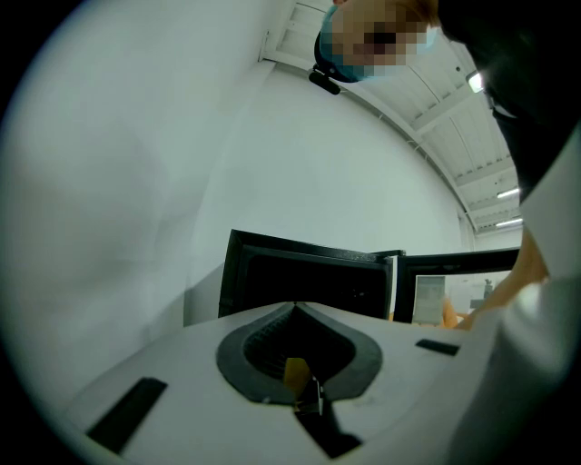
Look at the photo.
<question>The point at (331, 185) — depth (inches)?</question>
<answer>Measured from the camera, the point at (331, 185) is 28.5 inches away.</answer>
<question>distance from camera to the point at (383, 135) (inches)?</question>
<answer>The distance from the camera to the point at (383, 135) is 47.2 inches.</answer>
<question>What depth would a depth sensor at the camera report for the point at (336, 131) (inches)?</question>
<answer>The scene depth at the point at (336, 131) is 34.0 inches.</answer>
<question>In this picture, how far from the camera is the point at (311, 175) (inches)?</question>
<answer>The estimated depth of the point at (311, 175) from the camera is 27.1 inches.</answer>
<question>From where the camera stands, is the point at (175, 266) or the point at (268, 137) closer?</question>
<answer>Of the point at (175, 266) and the point at (268, 137), the camera is closer to the point at (175, 266).</answer>
